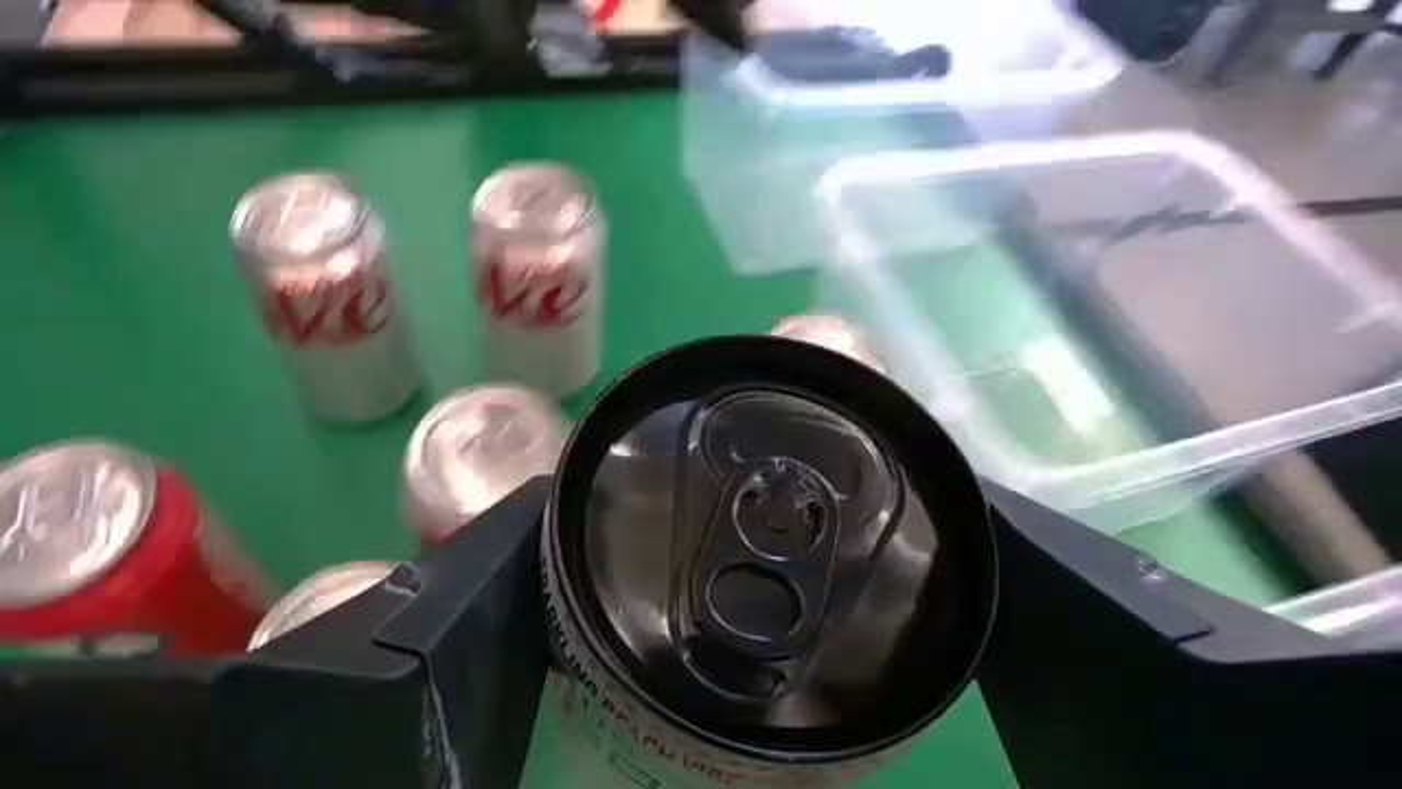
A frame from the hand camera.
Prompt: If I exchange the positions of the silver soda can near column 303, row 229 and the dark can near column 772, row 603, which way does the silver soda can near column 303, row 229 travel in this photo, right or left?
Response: right

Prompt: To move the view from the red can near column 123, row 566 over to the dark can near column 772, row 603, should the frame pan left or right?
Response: right

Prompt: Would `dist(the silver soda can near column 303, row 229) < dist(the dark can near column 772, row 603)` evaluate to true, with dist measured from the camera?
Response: no

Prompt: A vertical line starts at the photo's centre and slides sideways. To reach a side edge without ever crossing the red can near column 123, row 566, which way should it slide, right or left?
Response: right

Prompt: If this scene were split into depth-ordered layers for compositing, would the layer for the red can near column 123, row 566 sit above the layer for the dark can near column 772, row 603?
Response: no

